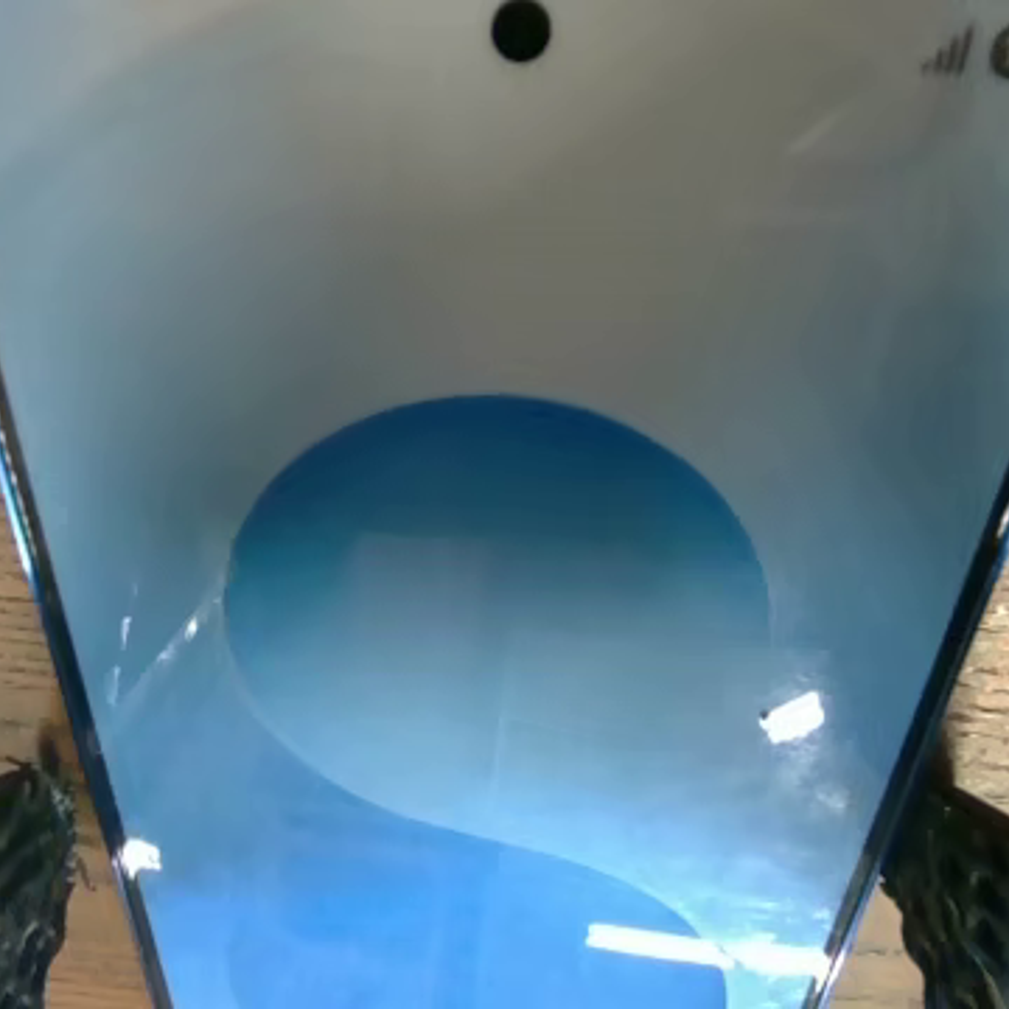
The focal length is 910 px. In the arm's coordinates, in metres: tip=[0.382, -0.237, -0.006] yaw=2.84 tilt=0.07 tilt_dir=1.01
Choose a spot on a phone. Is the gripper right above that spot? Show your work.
Phone: pixel (528, 320)
Where the gripper would land: (491, 827)
Gap right in the image ≈ 0.002 m
Gap up in the image ≈ 0.056 m
Image right, in the arm's axes = (cos(yaw), sin(yaw)) = (cos(2.84), sin(2.84)) = (-0.955, 0.297)
Image up, in the arm's axes = (-sin(yaw), cos(yaw)) = (-0.297, -0.955)
Move = gap right · image right + gap up · image up = 0.002 · (-0.955, 0.297) + 0.056 · (-0.297, -0.955) = (-0.019, -0.053) m
Target = tip + move = (0.382, -0.237) + (-0.019, -0.053) = (0.363, -0.290) m
Length of the move = √((-0.019)² + (-0.053)²) = 0.056 m
Lined up (within 0.02 m)? 0.056 ≥ 0.02, so no
